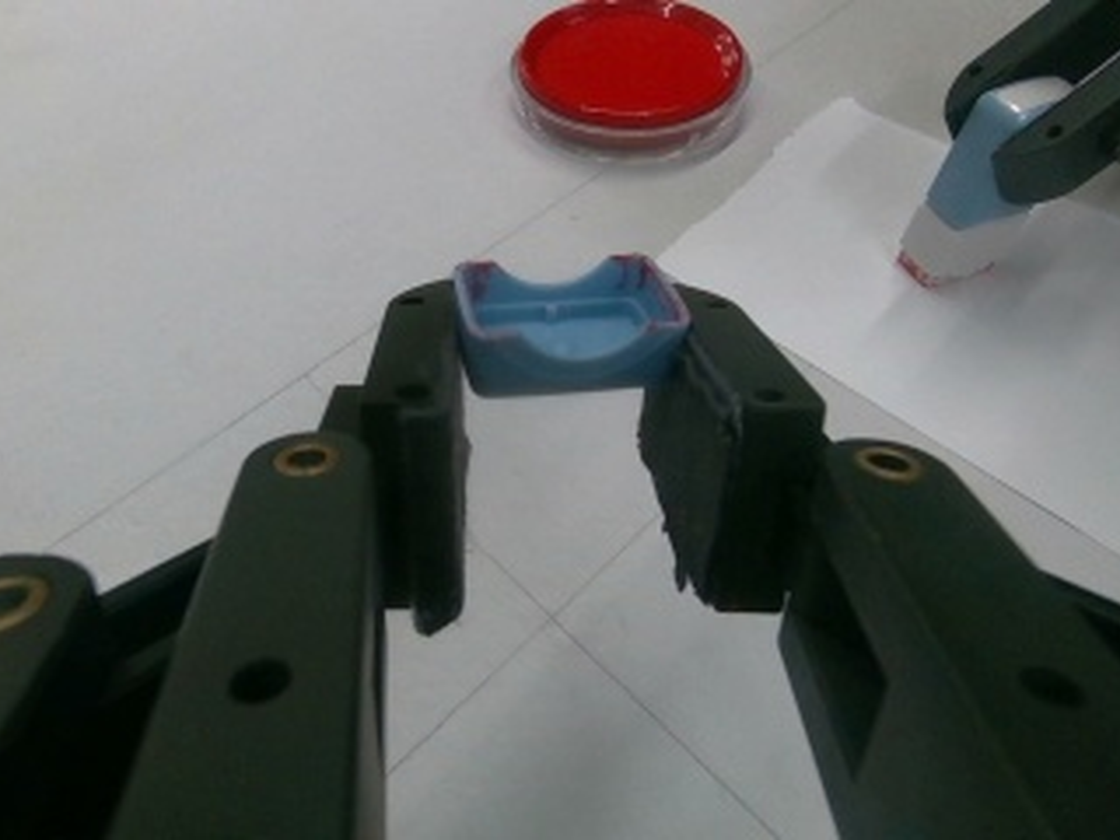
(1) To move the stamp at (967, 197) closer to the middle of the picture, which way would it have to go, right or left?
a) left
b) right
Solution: a)
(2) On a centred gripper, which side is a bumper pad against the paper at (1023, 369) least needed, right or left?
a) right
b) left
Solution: b)
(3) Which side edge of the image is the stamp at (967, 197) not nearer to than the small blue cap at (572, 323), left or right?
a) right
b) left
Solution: b)
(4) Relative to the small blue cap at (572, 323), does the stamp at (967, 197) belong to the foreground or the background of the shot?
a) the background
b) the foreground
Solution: a)
